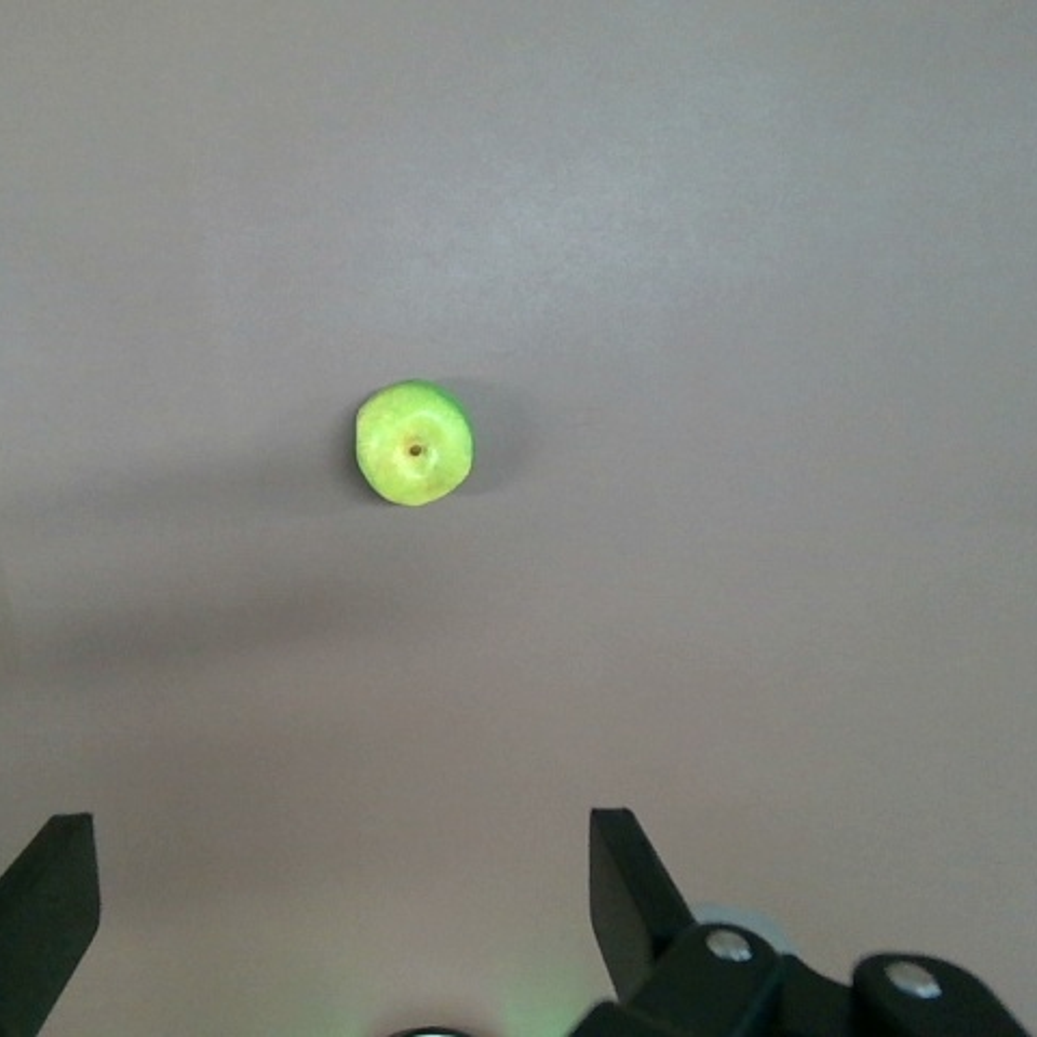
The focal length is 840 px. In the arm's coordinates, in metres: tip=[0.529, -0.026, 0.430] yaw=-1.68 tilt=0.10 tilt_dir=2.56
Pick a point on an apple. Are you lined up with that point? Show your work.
Apple: pixel (411, 448)
Going straight down, the gripper lands at: (401, 497)
Offset right in the image ≈ 0.007 m
Offset up in the image ≈ 0.032 m
Image right, in the arm's axes = (cos(yaw), sin(yaw)) = (cos(-1.68), sin(-1.68)) = (-0.109, -0.994)
Image up, in the arm's axes = (-sin(yaw), cos(yaw)) = (0.994, -0.109)
Move = offset right · image right + offset up · image up = 0.007 · (-0.109, -0.994) + 0.032 · (0.994, -0.109) = (0.031, -0.010) m
Target = tip + move = (0.529, -0.026) + (0.031, -0.010) = (0.560, -0.036) m
Distance to move = √(0.031² + (-0.010)²) = 0.033 m
Lined up (within 0.02 m)? 0.033 ≥ 0.02, so no
